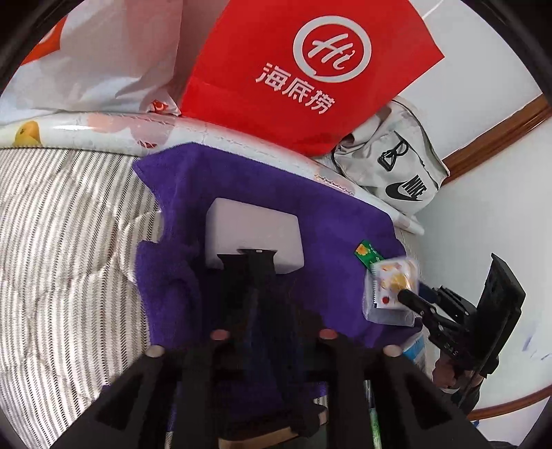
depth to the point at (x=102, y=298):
11.0 cm
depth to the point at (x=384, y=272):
26.0 cm
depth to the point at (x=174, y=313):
10.9 cm
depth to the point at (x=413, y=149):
28.7 cm
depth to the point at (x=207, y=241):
14.6 cm
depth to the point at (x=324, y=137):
26.8 cm
